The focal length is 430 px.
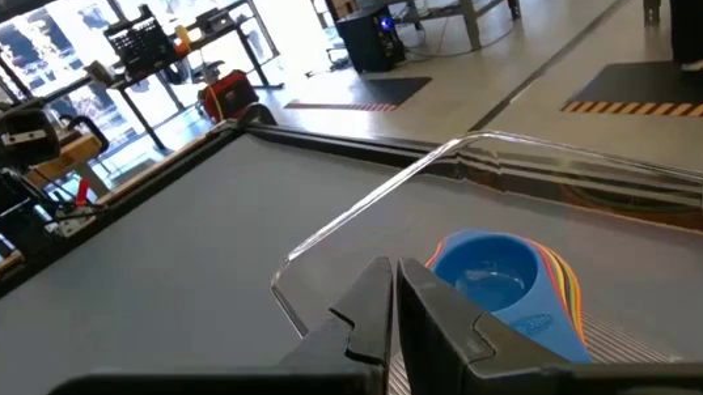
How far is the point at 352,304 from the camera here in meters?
0.077

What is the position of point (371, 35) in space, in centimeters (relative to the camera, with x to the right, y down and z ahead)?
(15.3, -124.6, 330.4)

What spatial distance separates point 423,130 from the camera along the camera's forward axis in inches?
89.12

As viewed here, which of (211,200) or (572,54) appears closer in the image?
(211,200)

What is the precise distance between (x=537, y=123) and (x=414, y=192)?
1.718 metres

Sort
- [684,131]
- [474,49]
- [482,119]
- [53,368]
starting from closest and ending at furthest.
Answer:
[53,368], [684,131], [482,119], [474,49]

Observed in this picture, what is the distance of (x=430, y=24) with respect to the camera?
3708 millimetres

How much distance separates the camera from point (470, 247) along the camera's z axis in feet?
0.785

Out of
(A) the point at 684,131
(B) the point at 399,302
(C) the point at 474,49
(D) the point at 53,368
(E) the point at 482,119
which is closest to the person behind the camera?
(B) the point at 399,302

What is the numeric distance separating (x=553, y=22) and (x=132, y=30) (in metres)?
2.911

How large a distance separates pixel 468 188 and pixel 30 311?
61.8cm

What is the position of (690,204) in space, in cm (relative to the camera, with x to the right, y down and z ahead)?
(22.1, 0.5, 26.7)

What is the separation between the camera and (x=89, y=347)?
46.6cm

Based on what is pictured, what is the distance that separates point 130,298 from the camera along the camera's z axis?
51.9 centimetres

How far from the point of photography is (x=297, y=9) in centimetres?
397.5

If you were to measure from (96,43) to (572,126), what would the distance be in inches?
138.08

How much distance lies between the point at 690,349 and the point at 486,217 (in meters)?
0.161

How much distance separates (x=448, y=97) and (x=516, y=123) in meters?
0.587

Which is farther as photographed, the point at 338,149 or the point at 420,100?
the point at 420,100

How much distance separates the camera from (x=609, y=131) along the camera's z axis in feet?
5.430

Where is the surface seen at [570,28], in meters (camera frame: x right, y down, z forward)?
(1.365, -1.058, 2.623)

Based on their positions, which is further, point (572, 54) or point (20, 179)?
point (572, 54)

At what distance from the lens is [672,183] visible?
0.942ft
